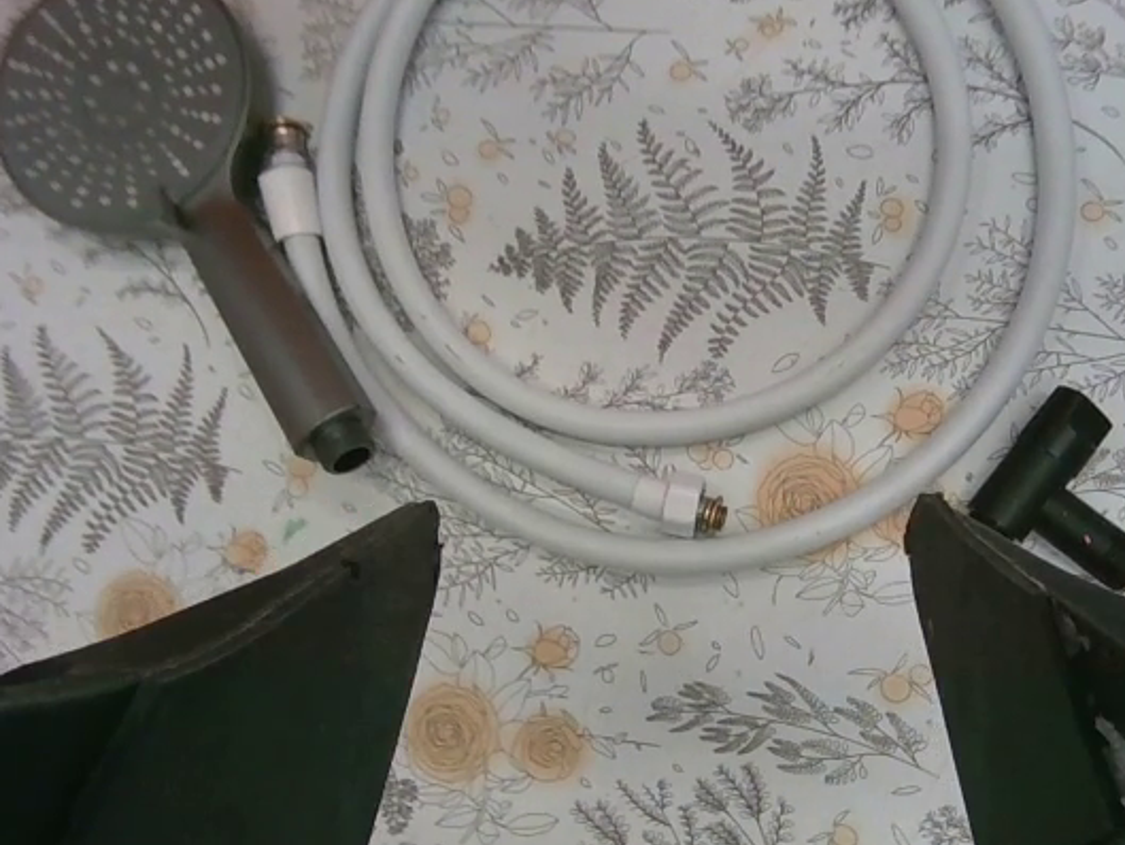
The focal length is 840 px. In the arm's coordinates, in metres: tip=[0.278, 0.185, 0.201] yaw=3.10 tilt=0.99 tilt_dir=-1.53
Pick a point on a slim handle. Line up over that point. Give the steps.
Slim handle: pixel (313, 394)
Where the gripper would land: (736, 516)
Gap right in the image ≈ -0.151 m
Gap up in the image ≈ 0.044 m
Image right, in the arm's axes = (cos(yaw), sin(yaw)) = (cos(3.10), sin(3.10)) = (-0.999, 0.042)
Image up, in the arm's axes = (-sin(yaw), cos(yaw)) = (-0.042, -0.999)
Move = gap right * image right + gap up * image up = -0.151 * (-0.999, 0.042) + 0.044 * (-0.042, -0.999) = (0.149, -0.050) m
New position = tip + move = (0.278, 0.185) + (0.149, -0.050) = (0.427, 0.135) m
Distance to move = sqrt(0.149^2 + (-0.050)^2) = 0.157 m
Lined up to begin with (within 0.02 m)? 0.157 >= 0.02, so no
